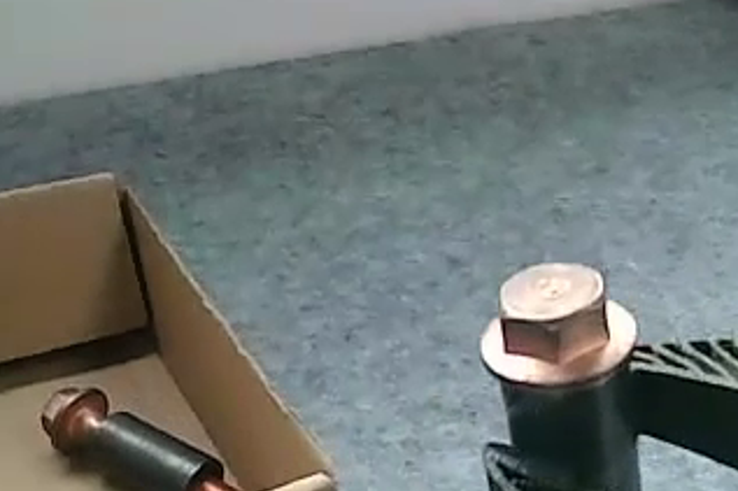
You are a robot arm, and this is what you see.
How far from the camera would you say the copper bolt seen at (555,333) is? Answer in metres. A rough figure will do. approx. 0.14 m
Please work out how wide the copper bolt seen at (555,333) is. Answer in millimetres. approx. 20 mm
